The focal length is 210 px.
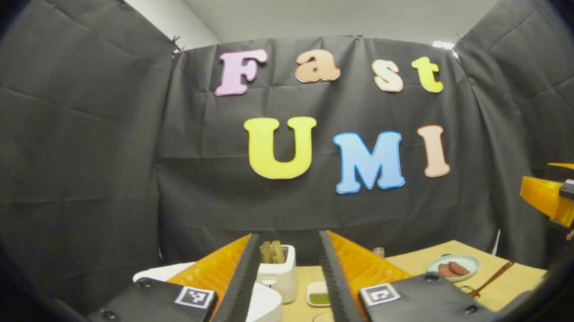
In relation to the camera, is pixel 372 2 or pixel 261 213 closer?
pixel 261 213

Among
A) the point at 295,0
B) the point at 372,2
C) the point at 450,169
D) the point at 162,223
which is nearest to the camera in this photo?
the point at 450,169

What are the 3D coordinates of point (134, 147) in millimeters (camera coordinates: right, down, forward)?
(-811, -61, 907)

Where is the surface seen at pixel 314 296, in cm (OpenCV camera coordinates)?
(9.2, 52.2, 56.9)

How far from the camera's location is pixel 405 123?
0.957 metres

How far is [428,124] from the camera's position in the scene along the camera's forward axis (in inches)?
37.00

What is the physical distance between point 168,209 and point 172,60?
44.94 inches

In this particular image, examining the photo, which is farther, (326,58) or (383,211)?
(326,58)

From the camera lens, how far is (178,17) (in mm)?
1889

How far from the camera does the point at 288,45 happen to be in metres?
1.144

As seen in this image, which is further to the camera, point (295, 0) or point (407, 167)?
point (295, 0)

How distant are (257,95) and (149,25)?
0.972 meters

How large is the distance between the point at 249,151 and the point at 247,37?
2.971m

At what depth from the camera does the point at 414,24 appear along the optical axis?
178.2cm

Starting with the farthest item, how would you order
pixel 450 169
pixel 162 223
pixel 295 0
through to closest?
pixel 295 0 → pixel 162 223 → pixel 450 169

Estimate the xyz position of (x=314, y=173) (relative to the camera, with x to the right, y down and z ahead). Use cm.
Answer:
(12.8, 6.6, 98.0)

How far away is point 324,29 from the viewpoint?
7.980 feet

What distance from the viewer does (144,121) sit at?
981mm

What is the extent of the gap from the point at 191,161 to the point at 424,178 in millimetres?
1227

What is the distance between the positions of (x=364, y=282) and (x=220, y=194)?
100.5 cm

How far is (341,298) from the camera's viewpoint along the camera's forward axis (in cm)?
6.9

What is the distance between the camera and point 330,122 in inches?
39.53

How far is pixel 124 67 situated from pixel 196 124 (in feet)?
1.933
